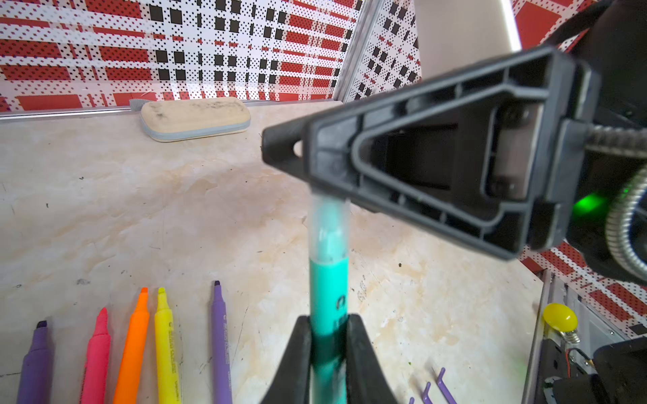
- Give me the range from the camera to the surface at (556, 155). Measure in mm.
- 73 mm.
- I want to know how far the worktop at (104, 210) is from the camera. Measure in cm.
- 28.6 cm.
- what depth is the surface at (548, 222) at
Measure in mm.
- 80 mm.
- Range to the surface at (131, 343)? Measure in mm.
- 211 mm.
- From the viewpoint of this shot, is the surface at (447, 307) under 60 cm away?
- Yep.
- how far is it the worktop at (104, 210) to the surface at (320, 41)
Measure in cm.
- 61.0 cm.
